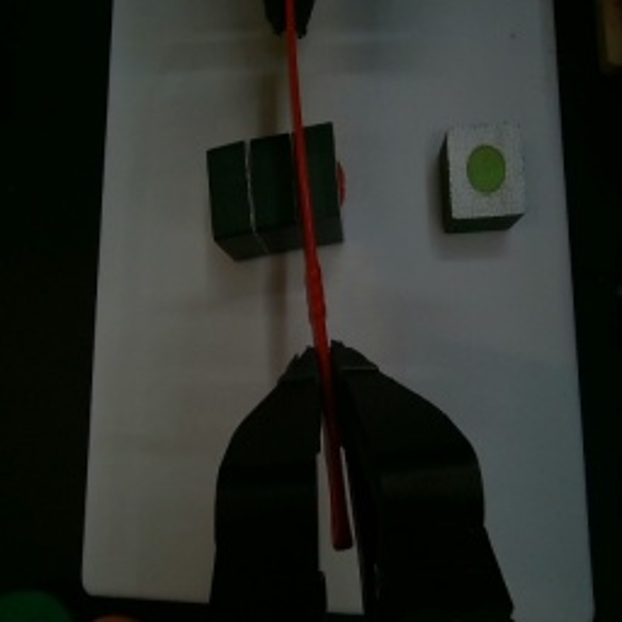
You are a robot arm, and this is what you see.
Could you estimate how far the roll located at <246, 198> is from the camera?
About 18.2 centimetres
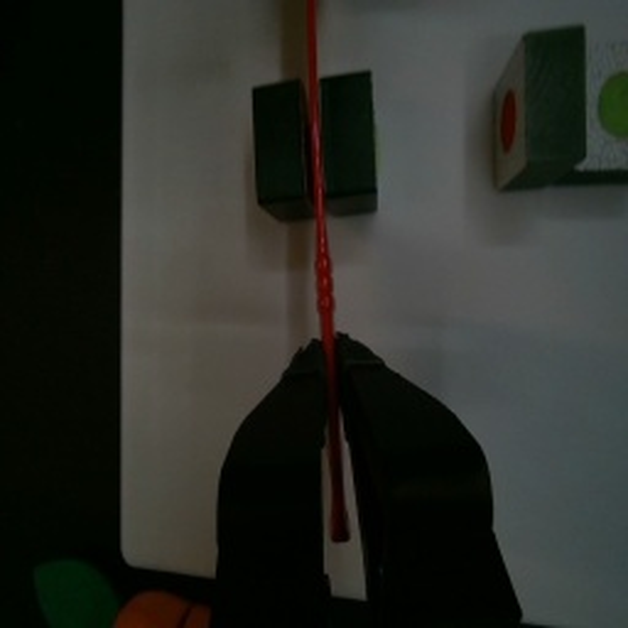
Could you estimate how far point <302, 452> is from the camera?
About 7.8 centimetres
